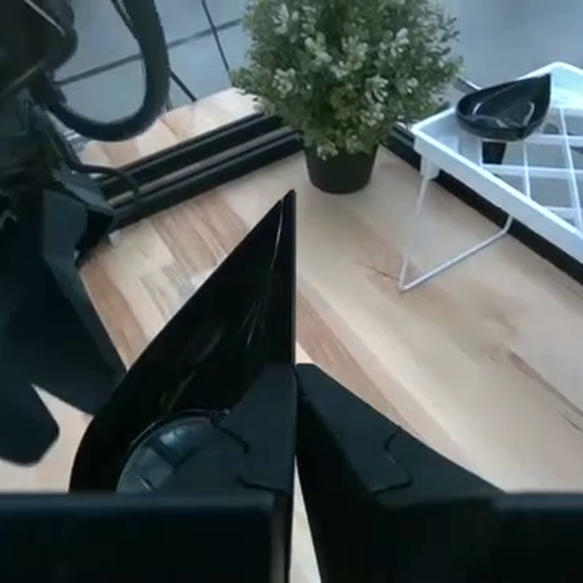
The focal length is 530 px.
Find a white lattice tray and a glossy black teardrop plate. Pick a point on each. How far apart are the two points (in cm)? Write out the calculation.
White lattice tray: at (543, 183), depth ≈ 30.0 cm
Glossy black teardrop plate: at (499, 112), depth ≈ 32.5 cm
Offset across the image ≈ 5.1 cm
Depth offset = 32.5 − 30.0 = 2.5 cm
Total distance = √(offset across the image² + depth offset²) = √(5.1² + 2.5²) = 5.7 cm
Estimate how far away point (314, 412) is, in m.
0.082
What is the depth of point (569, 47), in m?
2.320
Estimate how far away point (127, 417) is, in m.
0.102
